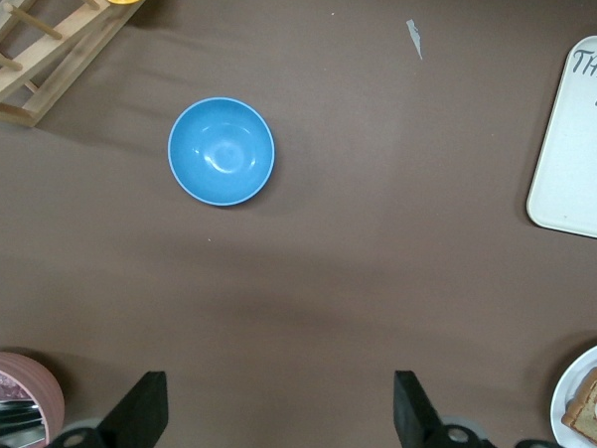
> Check which of point (352,428) and point (264,137) is farther from the camera. Tell me briefly.
Point (352,428), by depth.
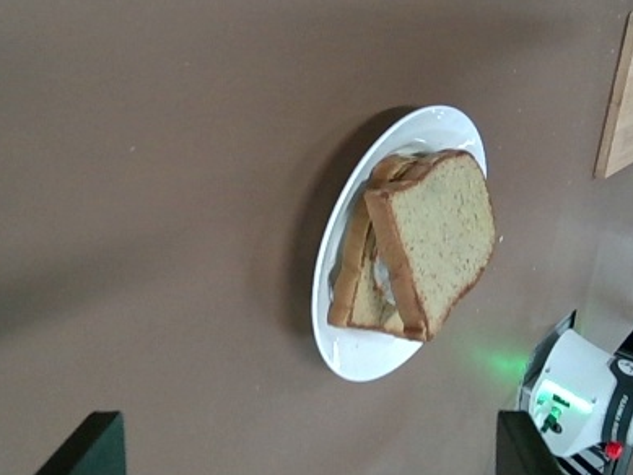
> Check which of point (220,39) and point (355,474) is farther from the camera. Tell me briefly.
Point (355,474), by depth.
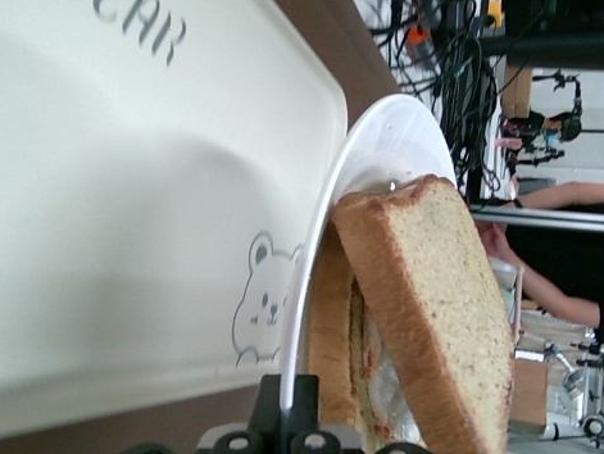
> Check which of point (257,135) and point (132,367) is farther from the camera. Tell me briefly.
Point (257,135), by depth.
